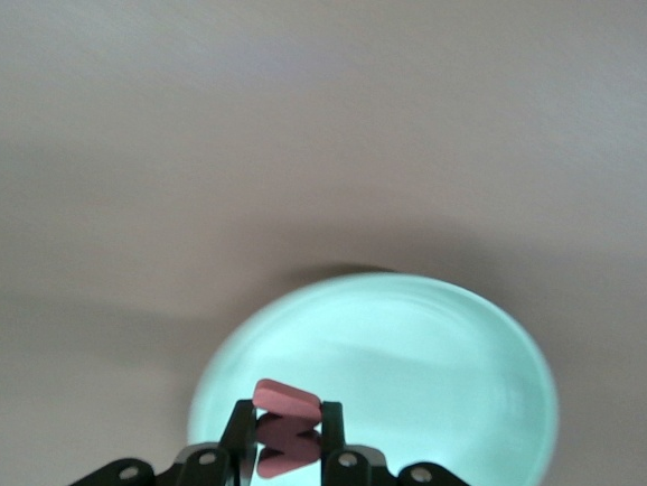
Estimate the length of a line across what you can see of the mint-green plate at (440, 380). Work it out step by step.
True size ≈ 18.4 cm
Edge pixels: (225, 342), (557, 414)
Apparent size = √((557 − 225)² + (414 − 342)²) = 340 px
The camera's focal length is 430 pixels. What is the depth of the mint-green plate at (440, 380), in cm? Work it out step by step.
Depth = focal length × true size / apparent size = 430 × 18.4 / 340 = 23.3 cm
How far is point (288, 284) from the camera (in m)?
0.236
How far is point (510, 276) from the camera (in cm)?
23.9
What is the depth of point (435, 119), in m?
0.213
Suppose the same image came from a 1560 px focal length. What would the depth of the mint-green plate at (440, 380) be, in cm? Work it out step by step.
Depth = focal length × true size / apparent size = 1560 × 18.4 / 340 = 84.4 cm
